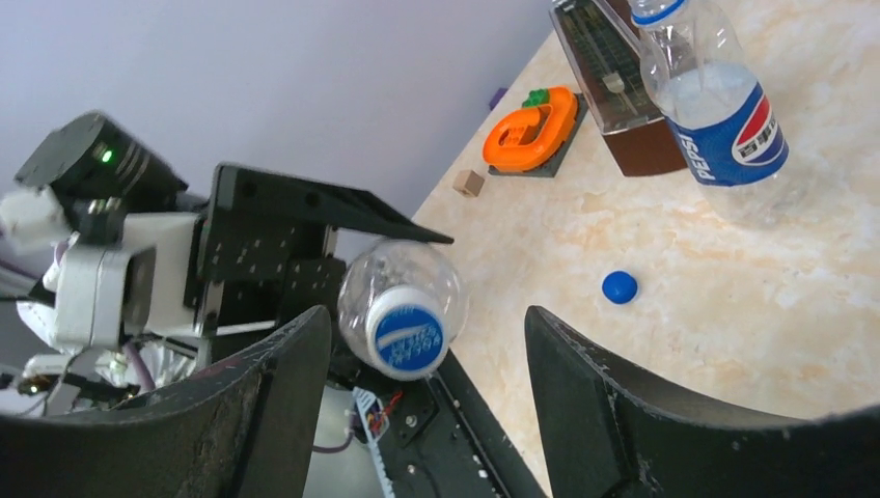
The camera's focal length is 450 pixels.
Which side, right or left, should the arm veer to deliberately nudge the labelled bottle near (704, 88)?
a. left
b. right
b.
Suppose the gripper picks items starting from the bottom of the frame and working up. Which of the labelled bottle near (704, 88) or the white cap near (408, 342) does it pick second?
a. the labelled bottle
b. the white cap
a.
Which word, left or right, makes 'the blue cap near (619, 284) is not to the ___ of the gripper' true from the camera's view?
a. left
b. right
a.
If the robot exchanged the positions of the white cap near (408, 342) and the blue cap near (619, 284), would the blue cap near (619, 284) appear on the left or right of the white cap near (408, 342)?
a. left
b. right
a.
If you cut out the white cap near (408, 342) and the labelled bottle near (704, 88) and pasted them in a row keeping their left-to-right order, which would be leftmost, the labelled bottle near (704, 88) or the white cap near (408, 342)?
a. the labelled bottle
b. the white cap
b.
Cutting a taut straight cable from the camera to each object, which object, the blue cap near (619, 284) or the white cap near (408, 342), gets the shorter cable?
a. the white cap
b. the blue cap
a.
